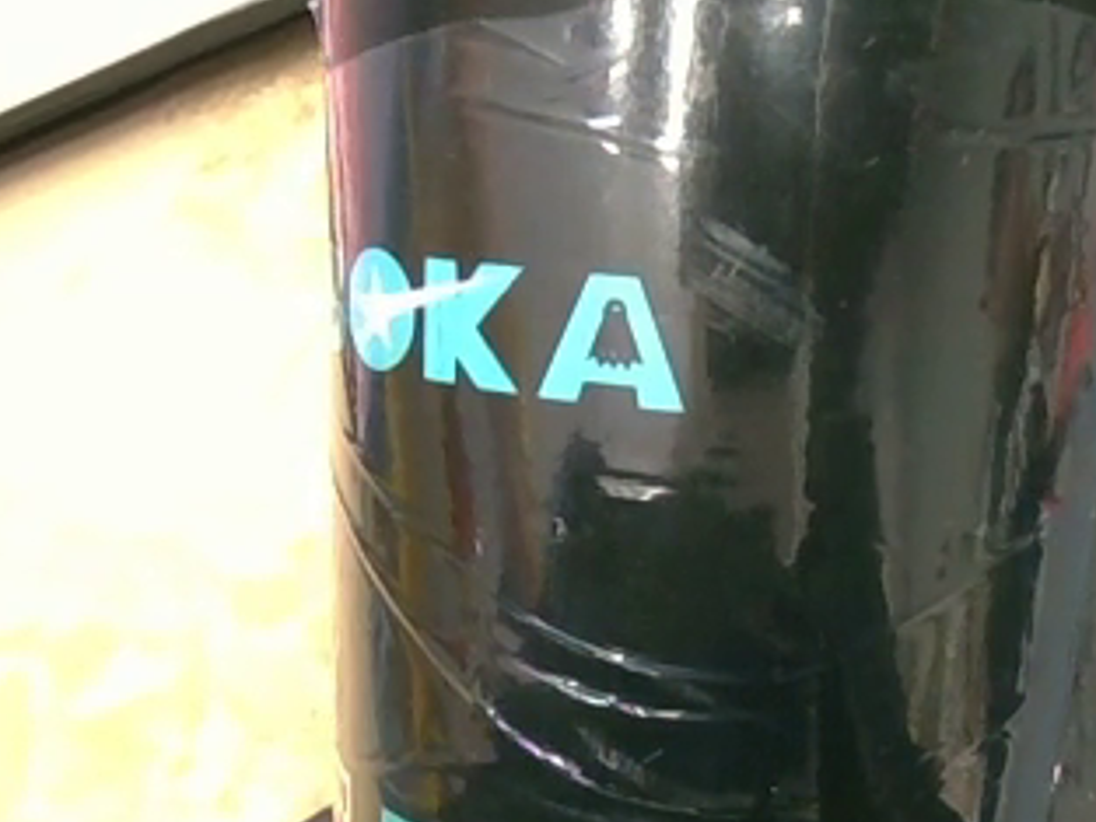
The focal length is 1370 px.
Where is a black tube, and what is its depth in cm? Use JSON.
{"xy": [747, 78], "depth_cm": 7.7}
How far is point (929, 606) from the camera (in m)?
0.088
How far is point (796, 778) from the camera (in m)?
0.088
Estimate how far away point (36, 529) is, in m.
0.390
